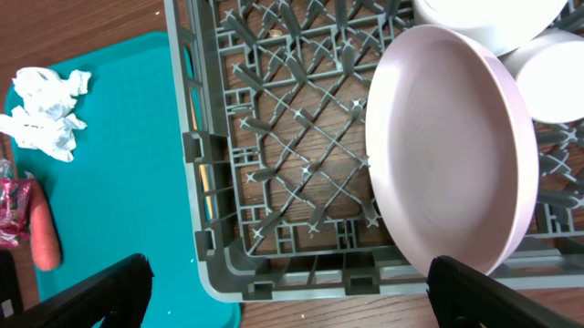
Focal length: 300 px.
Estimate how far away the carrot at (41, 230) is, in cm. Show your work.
Real size: about 12.6 cm
Endpoints: (33, 183), (49, 269)
Size in pixels = sqrt((49 - 33)^2 + (269 - 183)^2) = 87 px
Depth = focal length * real size / size in pixels = 300 * 12.6 / 87 = 43.4 cm
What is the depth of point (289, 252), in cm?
35.3
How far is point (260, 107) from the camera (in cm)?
36.4
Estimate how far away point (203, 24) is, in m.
0.329
